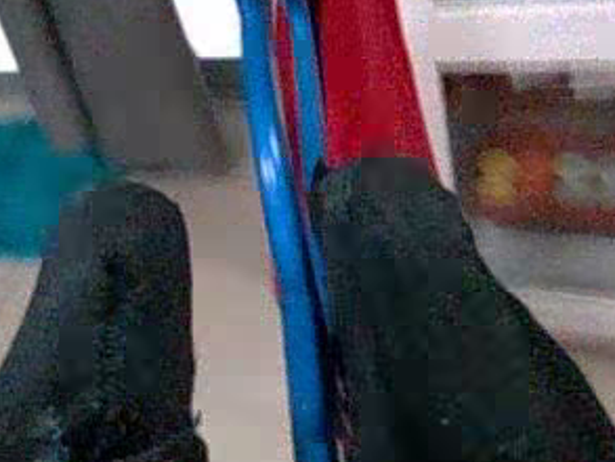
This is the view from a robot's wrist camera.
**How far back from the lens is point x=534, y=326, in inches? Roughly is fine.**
3

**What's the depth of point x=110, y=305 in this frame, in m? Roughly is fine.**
0.07

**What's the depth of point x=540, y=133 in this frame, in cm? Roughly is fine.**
84

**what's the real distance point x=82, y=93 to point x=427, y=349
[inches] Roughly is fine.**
47

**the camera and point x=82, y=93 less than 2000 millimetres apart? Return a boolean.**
true

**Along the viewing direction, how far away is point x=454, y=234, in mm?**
80

